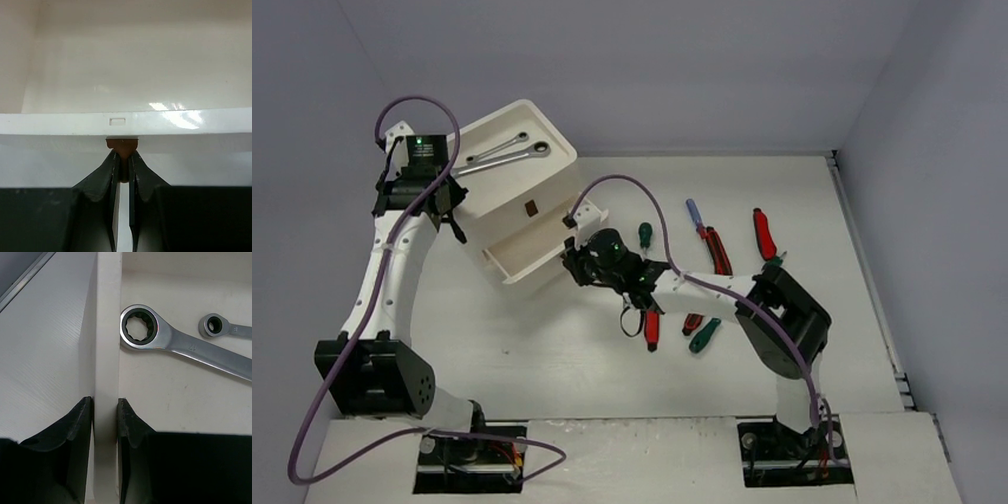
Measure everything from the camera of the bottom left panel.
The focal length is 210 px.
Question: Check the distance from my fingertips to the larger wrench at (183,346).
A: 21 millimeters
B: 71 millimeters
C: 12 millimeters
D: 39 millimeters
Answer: B

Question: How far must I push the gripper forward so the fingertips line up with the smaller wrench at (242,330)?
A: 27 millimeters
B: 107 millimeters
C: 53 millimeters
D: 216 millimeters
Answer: C

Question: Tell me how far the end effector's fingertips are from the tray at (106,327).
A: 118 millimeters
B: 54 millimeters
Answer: B

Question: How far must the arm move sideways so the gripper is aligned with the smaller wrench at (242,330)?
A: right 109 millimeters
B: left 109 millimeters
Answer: A

